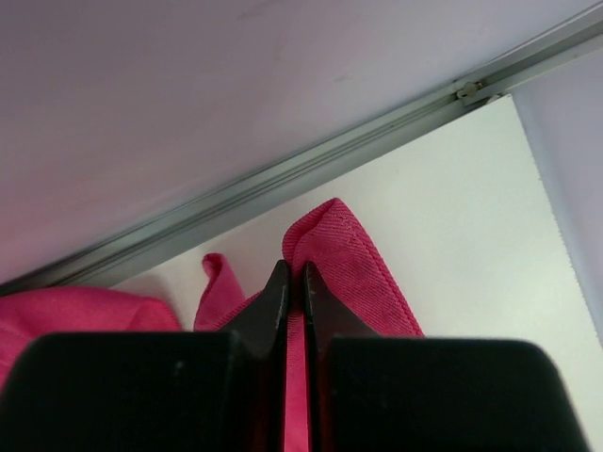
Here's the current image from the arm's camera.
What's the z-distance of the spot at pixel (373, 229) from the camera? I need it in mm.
306
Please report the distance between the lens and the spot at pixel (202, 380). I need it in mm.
33
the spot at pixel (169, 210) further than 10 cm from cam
yes
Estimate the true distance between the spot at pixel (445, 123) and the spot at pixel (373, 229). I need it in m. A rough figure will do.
0.13
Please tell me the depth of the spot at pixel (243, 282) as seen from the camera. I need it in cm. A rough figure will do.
27
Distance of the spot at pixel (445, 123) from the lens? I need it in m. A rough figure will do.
0.34
